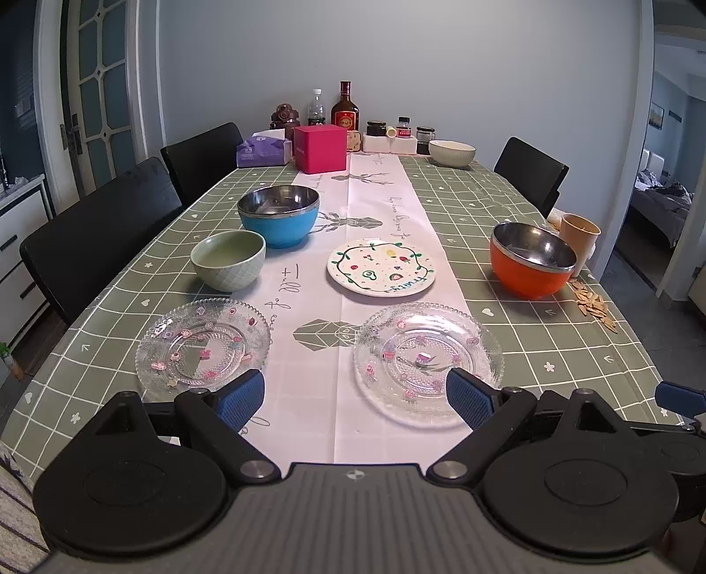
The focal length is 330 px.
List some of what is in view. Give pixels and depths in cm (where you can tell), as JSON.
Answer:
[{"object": "white bowl", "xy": [452, 152], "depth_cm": 87.7}, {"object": "pink box", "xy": [319, 147], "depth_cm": 79.3}, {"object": "tissue pack", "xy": [263, 151], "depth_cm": 86.6}, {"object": "pale green bowl", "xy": [228, 260]}, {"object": "orange steel-lined bowl", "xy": [532, 258]}, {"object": "painted white plate", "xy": [380, 266], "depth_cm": 44.9}]

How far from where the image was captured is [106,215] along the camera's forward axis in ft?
1.492

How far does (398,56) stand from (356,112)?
0.270 metres

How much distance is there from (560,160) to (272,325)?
135.8 cm

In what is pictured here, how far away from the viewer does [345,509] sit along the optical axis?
0.162 feet

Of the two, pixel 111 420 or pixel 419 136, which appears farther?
pixel 419 136

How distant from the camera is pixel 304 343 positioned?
0.336 metres

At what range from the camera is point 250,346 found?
32.5 centimetres

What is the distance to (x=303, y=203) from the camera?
19.95 inches

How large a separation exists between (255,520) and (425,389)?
0.856 feet

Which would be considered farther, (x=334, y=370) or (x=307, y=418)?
(x=334, y=370)

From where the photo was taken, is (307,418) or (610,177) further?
(610,177)

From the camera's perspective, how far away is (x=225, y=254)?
16.78 inches

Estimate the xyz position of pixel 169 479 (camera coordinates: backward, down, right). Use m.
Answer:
(-0.050, 0.036, -0.036)

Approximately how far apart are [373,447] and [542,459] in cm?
20.7

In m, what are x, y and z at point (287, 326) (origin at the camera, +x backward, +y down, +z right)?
(-0.356, 0.035, -0.073)

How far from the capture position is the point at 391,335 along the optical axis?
345mm

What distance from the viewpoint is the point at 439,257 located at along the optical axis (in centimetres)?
48.4
